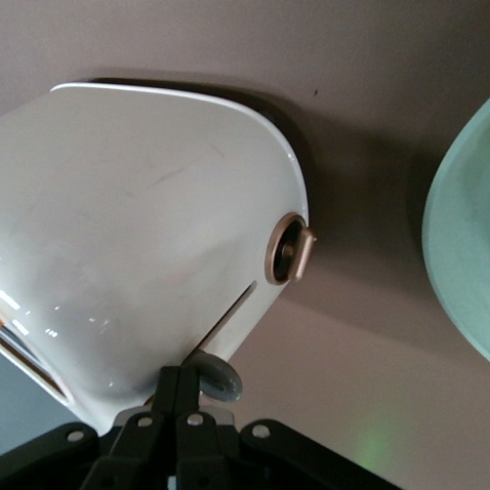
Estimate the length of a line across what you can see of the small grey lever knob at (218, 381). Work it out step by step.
Real span ≈ 2.4 cm
Opposite edges: (196, 352), (234, 401)
Span in the image = √((234 − 196)² + (401 − 352)²) = 62 px
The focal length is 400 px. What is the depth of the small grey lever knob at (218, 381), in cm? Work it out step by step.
Distance from the camera = focal length × real span / span in the image = 400 × 2.4 / 62 = 15.5 cm
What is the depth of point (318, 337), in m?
0.319
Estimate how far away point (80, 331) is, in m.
0.137
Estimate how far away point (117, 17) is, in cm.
24.4
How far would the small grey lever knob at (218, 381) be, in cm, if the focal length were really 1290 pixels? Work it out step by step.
Distance from the camera = focal length × real span / span in the image = 1290 × 2.4 / 62 = 49.9 cm
